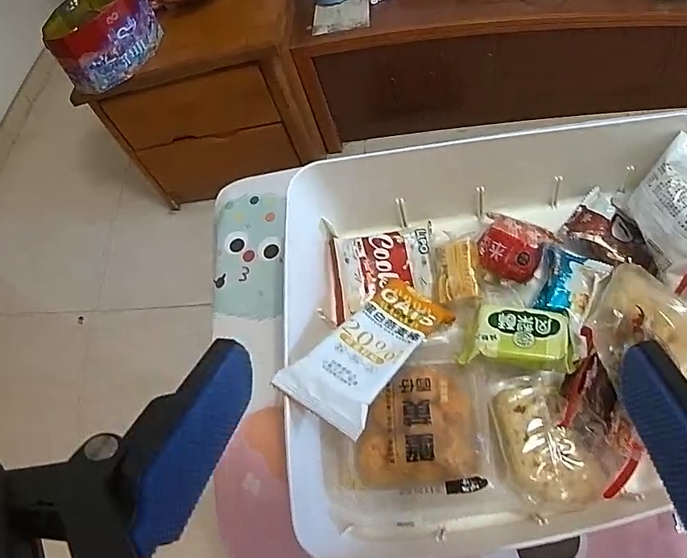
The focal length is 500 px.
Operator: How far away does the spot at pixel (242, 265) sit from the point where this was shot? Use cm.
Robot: 40.5 centimetres.
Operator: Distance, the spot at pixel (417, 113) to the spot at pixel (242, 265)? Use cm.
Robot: 91.7 centimetres.
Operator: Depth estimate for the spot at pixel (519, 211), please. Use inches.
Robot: 14.1 inches.
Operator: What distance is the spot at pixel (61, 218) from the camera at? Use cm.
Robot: 145.4 centimetres.
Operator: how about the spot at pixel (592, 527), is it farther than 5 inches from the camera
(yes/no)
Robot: Yes.
